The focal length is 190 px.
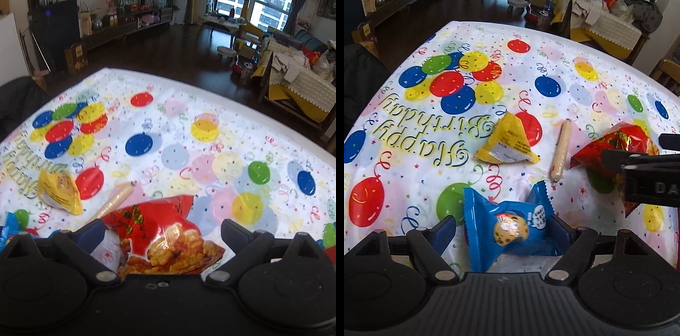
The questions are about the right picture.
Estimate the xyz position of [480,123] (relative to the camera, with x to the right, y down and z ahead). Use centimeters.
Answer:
(-3.4, -4.9, 20.8)

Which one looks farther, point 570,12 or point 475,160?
point 570,12

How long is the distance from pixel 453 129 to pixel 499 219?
122 mm

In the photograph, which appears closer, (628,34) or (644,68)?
(628,34)

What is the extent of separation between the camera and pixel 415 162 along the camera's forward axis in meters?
0.177

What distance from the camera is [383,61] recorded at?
3.975 feet

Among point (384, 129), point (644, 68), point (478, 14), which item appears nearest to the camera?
point (384, 129)

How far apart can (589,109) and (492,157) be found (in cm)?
16.5

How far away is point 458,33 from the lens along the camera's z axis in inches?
11.36

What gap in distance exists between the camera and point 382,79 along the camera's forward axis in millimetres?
313

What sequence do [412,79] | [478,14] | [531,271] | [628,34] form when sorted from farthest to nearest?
[478,14]
[628,34]
[412,79]
[531,271]

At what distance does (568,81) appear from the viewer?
27.0 centimetres

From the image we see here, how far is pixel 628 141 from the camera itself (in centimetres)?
16.1

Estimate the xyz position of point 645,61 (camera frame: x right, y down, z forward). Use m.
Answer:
(1.403, -1.107, 1.418)

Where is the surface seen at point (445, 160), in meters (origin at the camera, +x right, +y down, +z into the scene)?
(-0.065, -0.007, 0.183)

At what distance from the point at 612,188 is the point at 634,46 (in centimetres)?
190.7

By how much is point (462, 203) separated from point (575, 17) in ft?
5.935

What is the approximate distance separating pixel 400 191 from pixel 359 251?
0.364ft

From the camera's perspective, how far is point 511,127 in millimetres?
159

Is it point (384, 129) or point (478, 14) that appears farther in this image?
point (478, 14)

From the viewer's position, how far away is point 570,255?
7.2cm

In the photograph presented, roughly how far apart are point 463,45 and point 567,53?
18.8 centimetres

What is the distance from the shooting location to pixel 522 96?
238mm
